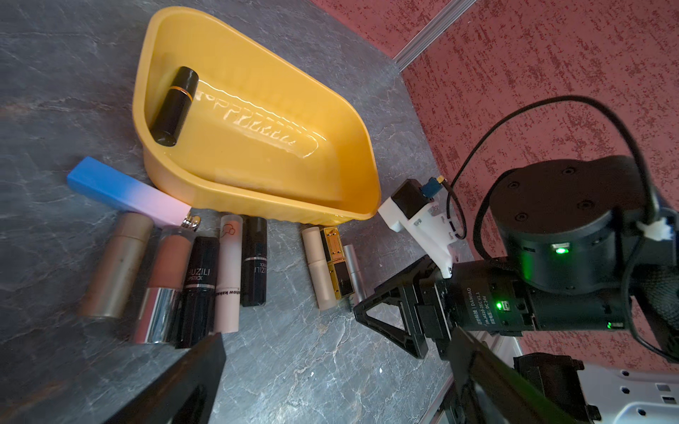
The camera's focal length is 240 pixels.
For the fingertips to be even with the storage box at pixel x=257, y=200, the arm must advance 0.11 m.
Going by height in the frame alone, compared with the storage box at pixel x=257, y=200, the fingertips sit lower.
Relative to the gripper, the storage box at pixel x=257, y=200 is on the left.
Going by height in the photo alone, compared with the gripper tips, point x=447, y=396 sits lower.
